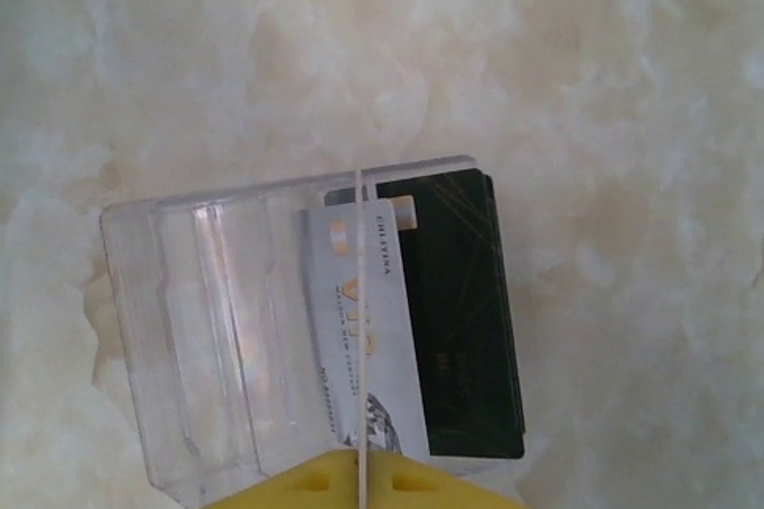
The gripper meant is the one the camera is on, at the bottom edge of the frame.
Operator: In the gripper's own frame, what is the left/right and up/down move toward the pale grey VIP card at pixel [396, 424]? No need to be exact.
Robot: Right by 1cm and down by 6cm.
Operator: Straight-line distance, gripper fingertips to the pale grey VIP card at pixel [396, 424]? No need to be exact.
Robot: 11cm.
